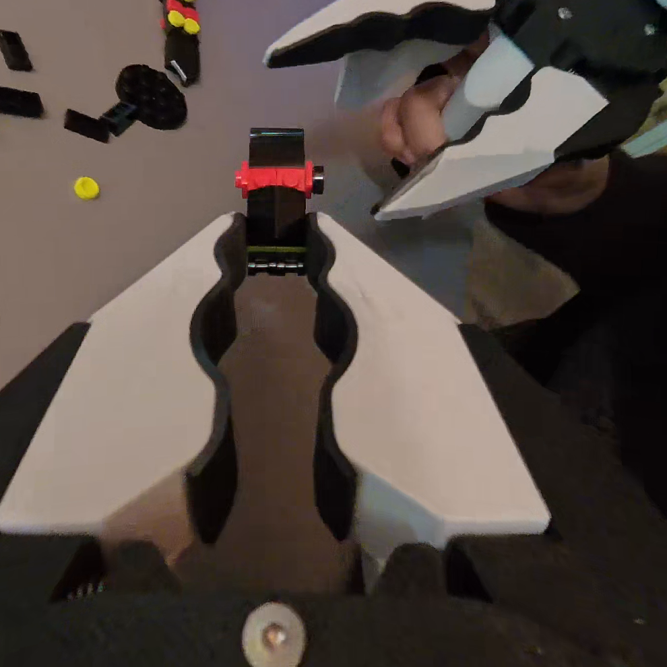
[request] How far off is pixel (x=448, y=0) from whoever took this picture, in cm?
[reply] Its depth is about 18.5 cm.
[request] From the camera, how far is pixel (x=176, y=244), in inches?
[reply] 7.8 in.
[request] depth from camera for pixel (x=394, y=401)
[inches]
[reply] 3.3 in.
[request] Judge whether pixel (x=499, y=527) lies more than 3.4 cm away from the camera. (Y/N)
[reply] Y
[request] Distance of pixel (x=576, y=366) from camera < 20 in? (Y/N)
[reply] Y
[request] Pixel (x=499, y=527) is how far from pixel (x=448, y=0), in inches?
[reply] That's roughly 7.3 in.
